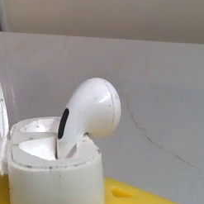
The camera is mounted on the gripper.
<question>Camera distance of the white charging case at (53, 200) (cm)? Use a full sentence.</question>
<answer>The white charging case at (53, 200) appears at a camera distance of 6.7 centimetres.</answer>
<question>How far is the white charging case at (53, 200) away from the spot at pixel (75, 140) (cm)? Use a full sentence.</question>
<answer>Taking depth into account, the white charging case at (53, 200) and the spot at pixel (75, 140) are 1.7 centimetres apart.</answer>
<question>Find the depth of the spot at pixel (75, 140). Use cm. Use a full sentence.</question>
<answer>The z-distance from the camera to the spot at pixel (75, 140) is 7.9 centimetres.</answer>
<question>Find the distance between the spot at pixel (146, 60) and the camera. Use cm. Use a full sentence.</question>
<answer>The spot at pixel (146, 60) is at a depth of 54.6 centimetres.</answer>
